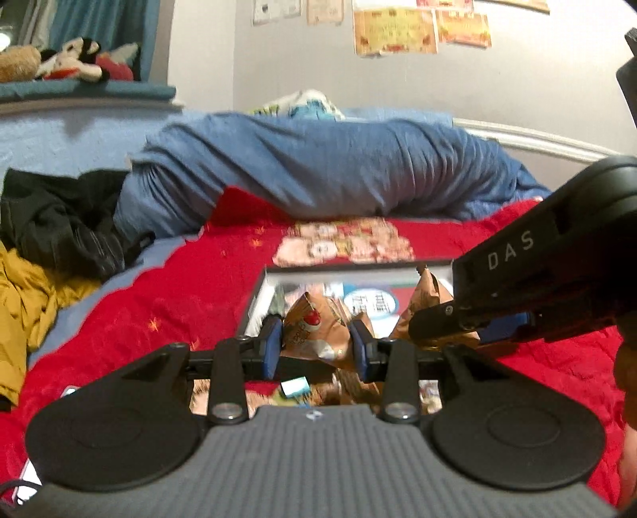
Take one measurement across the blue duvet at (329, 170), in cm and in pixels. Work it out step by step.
Real span ≈ 26.7 cm
Edges: (327, 120), (332, 217)
Apparent span = √((332 − 327)² + (217 − 120)²) = 97 px
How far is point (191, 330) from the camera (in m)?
0.350
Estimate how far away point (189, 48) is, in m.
1.036
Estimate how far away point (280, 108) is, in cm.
121.5
